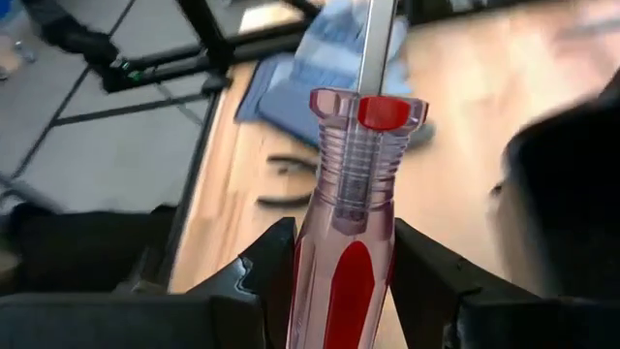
Work out which of the point at 117,150 and the shaft at 374,44 is closer to the camera.
Answer:
The shaft at 374,44
What's the camera depth reading for the point at 345,220 in inches? Roughly is fine.
Answer:
Approx. 3 inches
The point at 357,105 or the point at 495,174, which one's closer?
Answer:
The point at 357,105
How distant is the point at 117,150 from the point at 357,105 in inches? Roughly is fine.
Answer:
Approx. 82 inches
Looking at this photo, is the point at 386,225 farther from the camera than the point at 41,257? Yes or no?
Answer:
No
Guess how far the point at 334,275 is from the lens. Use inches. Roughly is fine.
Answer:
Approx. 3 inches
How far are the shaft at 374,44 and the point at 386,225 from each other in inches? Roughly is fine.
Answer:
Approx. 2 inches
